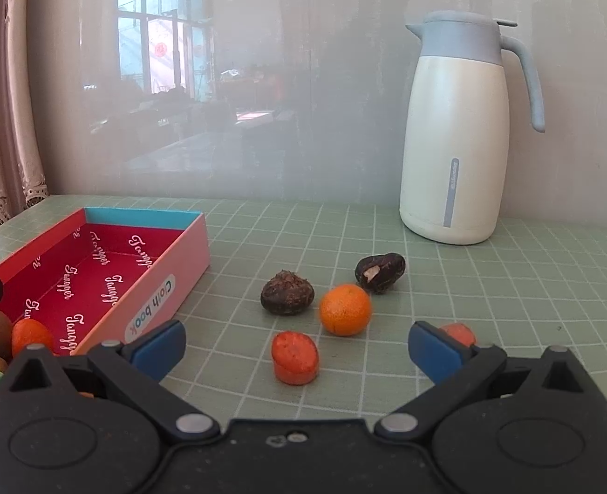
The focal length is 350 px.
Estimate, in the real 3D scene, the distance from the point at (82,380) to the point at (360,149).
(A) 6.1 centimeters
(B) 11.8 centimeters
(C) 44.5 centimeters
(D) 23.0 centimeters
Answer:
C
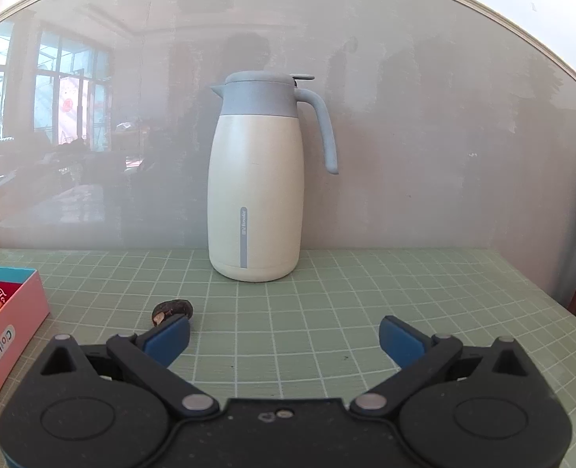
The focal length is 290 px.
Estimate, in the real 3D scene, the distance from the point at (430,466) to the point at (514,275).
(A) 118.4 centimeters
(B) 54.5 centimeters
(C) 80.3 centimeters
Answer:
B
